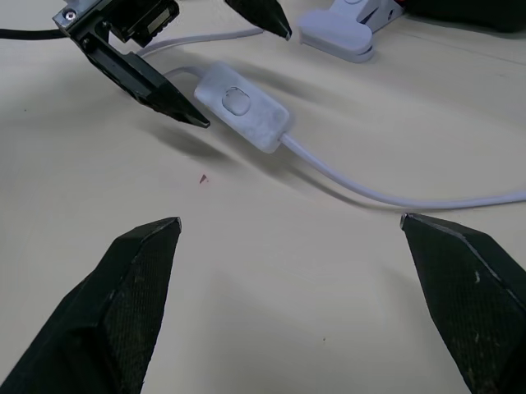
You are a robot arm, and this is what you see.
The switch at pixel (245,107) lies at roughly 17 centimetres from the camera.
